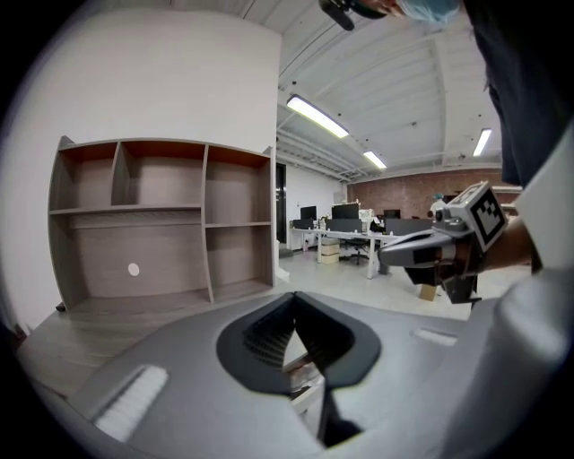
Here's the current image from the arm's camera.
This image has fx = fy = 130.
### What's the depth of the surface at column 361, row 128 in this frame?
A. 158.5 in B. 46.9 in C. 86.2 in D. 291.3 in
C.

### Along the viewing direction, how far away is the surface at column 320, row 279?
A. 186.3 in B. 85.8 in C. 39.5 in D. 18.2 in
B.

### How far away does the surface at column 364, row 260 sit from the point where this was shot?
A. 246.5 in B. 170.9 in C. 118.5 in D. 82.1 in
C.

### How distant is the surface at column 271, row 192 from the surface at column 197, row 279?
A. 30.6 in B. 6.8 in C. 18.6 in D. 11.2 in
C.

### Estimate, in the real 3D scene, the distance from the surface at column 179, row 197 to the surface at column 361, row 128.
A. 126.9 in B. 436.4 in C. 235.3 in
A.

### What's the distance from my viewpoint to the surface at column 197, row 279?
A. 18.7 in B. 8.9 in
A.

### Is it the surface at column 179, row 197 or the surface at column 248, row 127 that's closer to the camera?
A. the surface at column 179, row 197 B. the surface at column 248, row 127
A.

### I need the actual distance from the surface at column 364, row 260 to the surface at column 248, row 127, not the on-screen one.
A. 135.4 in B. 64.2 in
A.

